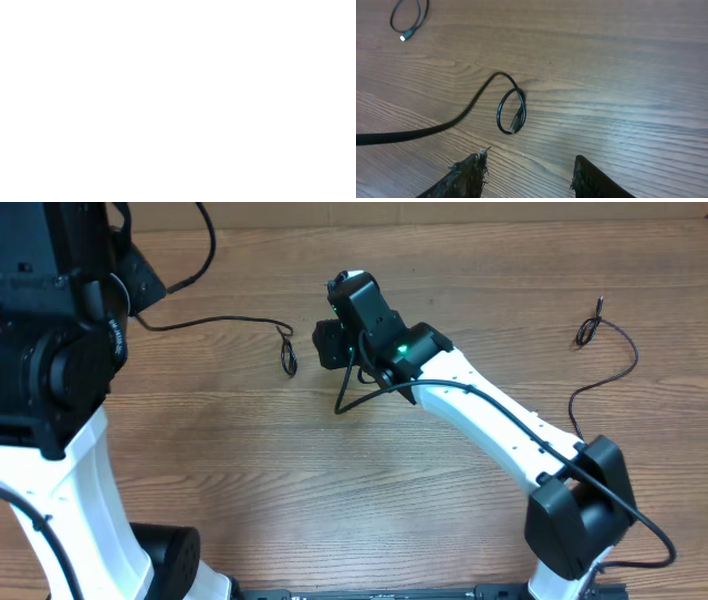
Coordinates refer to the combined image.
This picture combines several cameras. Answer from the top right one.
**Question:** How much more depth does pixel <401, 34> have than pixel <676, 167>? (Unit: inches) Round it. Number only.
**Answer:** 9

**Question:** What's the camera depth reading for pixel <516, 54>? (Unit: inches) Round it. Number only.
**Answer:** 13

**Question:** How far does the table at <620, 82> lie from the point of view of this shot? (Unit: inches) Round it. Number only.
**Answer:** 10

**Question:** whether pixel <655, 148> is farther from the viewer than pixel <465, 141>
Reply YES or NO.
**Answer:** NO

